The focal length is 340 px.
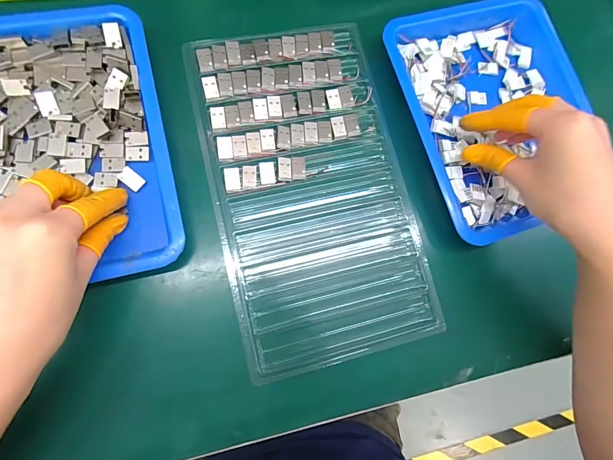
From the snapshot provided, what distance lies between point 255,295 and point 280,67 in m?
0.201

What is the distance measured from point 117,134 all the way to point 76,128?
29 millimetres

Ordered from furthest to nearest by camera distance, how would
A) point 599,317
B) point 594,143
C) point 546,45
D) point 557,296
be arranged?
1. point 546,45
2. point 557,296
3. point 599,317
4. point 594,143

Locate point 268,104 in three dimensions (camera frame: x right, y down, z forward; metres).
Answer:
(-0.033, -0.109, 0.297)

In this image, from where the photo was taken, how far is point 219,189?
284 millimetres

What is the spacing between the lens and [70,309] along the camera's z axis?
0.206m

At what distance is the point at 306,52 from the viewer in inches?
12.26

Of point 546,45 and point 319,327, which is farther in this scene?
point 546,45

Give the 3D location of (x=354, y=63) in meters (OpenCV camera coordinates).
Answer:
(0.045, -0.157, 0.321)

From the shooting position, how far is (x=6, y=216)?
0.186 meters

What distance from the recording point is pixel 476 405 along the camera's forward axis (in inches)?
40.18

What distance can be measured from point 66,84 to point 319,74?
205mm

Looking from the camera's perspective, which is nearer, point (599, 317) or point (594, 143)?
point (594, 143)

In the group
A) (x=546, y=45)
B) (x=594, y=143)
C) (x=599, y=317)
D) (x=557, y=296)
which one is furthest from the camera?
(x=546, y=45)

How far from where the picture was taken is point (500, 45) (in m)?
0.341

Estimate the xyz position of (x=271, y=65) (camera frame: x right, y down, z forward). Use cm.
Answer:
(-3.1, -14.7, 30.5)

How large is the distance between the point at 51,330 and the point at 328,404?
0.197 meters

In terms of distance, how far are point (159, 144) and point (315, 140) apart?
12.7cm

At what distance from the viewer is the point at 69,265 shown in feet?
0.654

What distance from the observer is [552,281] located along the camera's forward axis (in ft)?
0.973

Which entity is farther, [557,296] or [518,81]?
[518,81]

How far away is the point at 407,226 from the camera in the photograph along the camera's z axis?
0.973 ft

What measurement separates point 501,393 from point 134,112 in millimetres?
1141
